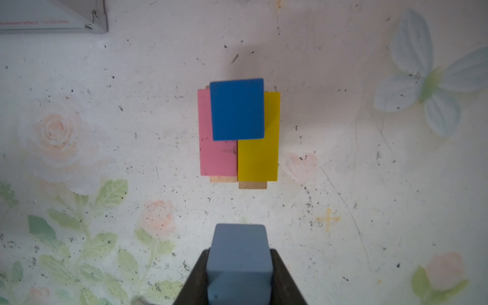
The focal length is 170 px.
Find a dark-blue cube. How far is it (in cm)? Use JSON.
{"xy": [236, 96], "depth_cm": 9.0}
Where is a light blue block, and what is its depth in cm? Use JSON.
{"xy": [239, 263], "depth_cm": 7.9}
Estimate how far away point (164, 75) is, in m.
0.18
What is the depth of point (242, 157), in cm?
12.7
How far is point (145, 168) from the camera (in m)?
0.20
